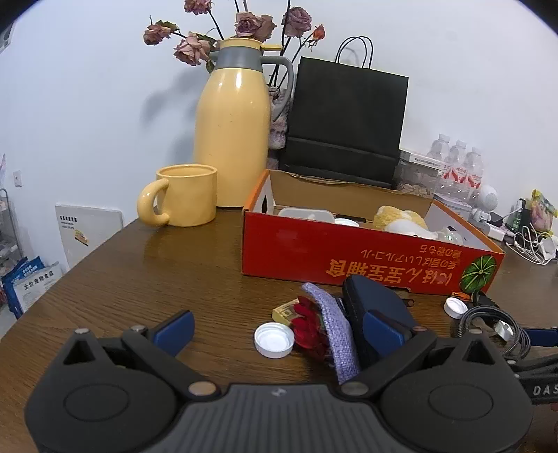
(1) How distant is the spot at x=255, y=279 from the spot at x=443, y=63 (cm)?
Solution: 75.8 cm
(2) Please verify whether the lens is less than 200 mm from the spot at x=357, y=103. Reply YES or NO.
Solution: NO
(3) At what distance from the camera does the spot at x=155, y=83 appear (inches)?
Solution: 22.9 in
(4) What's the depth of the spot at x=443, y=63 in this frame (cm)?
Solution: 46.5 cm
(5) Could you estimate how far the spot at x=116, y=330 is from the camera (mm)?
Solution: 174 mm
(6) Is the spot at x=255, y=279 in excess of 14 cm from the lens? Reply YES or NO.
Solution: YES
